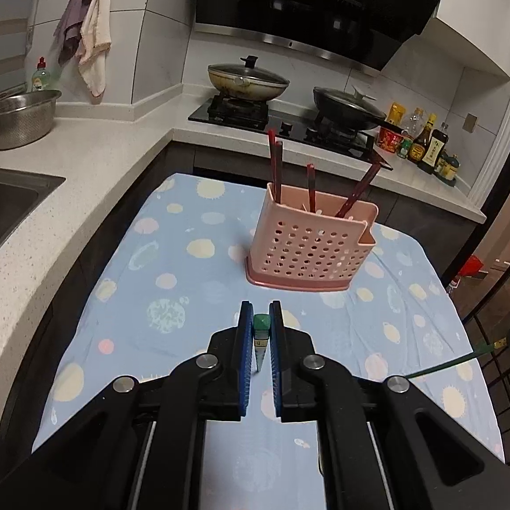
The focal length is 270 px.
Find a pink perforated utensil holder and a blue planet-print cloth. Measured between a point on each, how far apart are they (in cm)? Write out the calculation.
Pink perforated utensil holder: pixel (305, 251), depth ≈ 38.3 cm
Blue planet-print cloth: pixel (172, 285), depth ≈ 37.1 cm
Offset in the image plane ≈ 19.5 cm
Depth offset = 38.3 - 37.1 = 1.2 cm
Distance = sqrt(offset in the image plane^2 + depth offset^2) = sqrt(19.5^2 + 1.2^2) = 19.5 cm
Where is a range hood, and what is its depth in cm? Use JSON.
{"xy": [276, 5], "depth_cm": 81.3}
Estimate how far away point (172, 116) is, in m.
0.818
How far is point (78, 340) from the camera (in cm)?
26.2
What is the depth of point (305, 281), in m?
0.427
